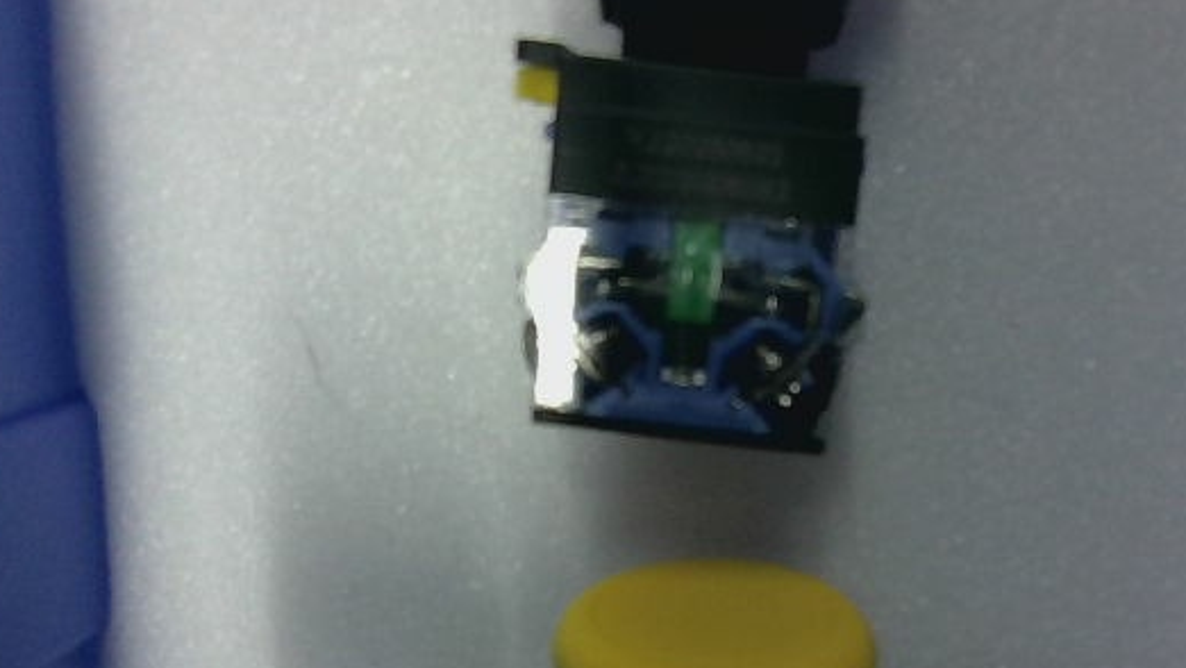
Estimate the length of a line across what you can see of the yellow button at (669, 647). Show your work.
Physical size ≈ 3.9 cm
Endpoints: (555, 647), (873, 647)
Size in the image = 873 - 555 = 318 px
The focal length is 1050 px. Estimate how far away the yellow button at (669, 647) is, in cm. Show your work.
Distance from the camera = focal length * physical size / size in the image = 1050 * 3.9 / 318 = 12.9 cm
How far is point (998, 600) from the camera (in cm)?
14.8
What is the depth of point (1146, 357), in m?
0.142
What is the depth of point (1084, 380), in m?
0.143
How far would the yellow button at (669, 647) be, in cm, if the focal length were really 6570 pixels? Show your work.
Distance from the camera = focal length * physical size / size in the image = 6570 * 3.9 / 318 = 80.6 cm
